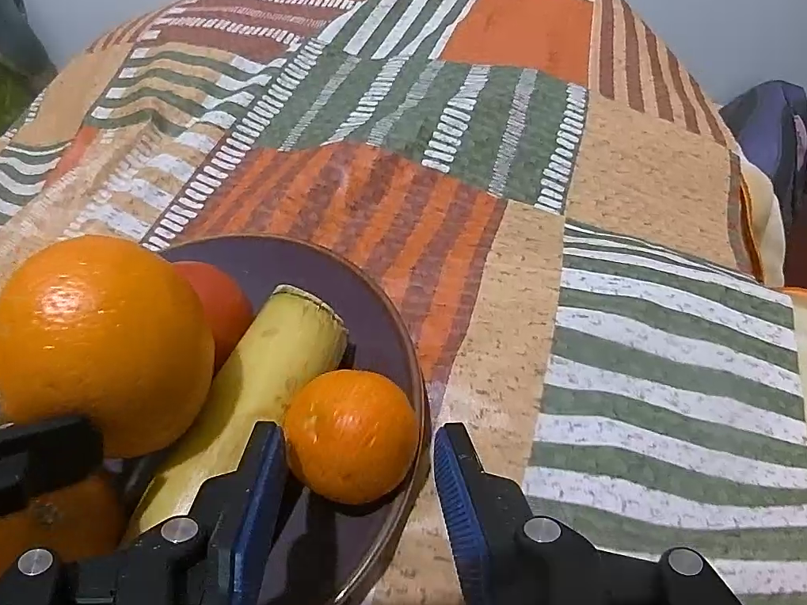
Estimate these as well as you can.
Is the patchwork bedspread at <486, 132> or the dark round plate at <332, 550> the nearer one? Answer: the dark round plate
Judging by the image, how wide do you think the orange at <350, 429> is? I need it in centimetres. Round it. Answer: 4 cm
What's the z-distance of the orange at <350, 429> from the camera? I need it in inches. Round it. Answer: 5 in
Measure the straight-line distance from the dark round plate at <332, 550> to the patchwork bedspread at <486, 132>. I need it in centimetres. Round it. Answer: 25 cm
